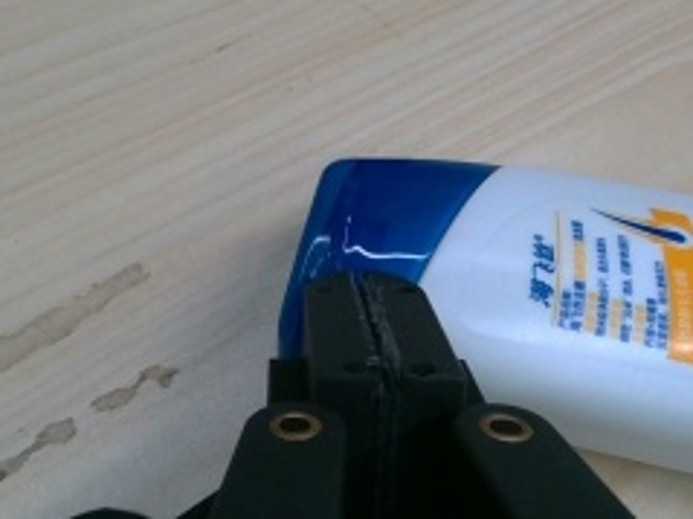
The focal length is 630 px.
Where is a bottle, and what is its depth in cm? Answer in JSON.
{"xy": [691, 323], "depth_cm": 10.6}
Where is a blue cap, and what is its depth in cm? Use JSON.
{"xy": [387, 201], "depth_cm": 10.6}
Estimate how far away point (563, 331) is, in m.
0.109
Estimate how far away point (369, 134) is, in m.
0.174
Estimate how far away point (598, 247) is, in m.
0.114
